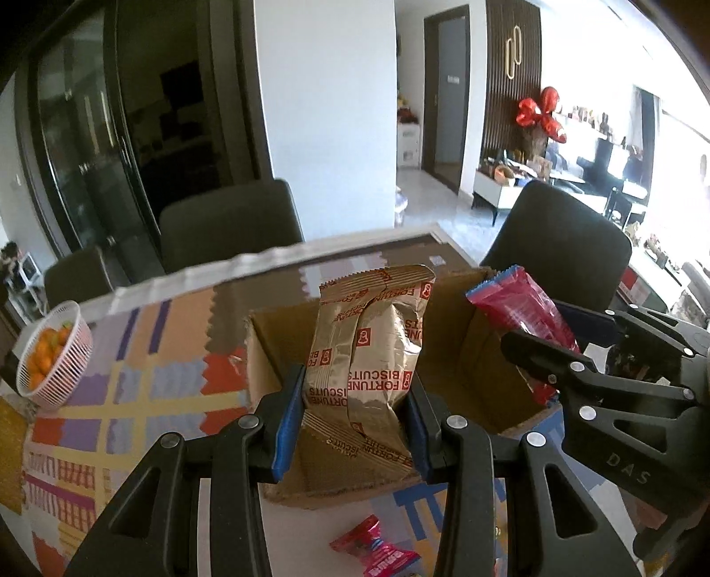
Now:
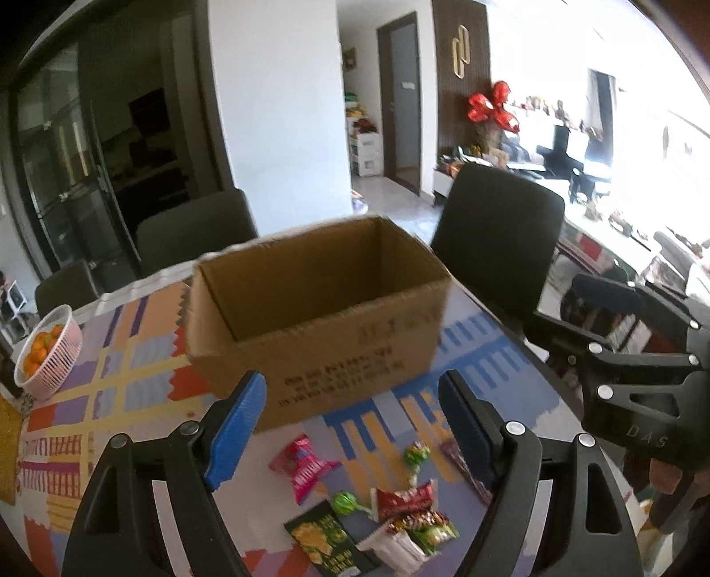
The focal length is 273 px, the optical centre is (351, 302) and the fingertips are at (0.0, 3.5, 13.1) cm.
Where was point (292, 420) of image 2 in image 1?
[358, 498]
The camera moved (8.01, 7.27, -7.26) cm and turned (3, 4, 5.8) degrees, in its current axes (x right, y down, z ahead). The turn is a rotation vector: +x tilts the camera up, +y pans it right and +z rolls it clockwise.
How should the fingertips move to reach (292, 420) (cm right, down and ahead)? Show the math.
Match in image 1: (358, 498)
Lens distortion: too large to triangulate
Estimated depth ≈ 28.0 cm
Right of the camera ≈ -6.6 cm
Down from the camera ≈ 13.2 cm
From the fingertips = (right, down, depth) − fingertips = (-6.6, 13.2, 28.0) − (0.0, 3.5, 13.1) = (-6.6, 9.7, 14.9) cm
Is that point where the fingertips would close? no
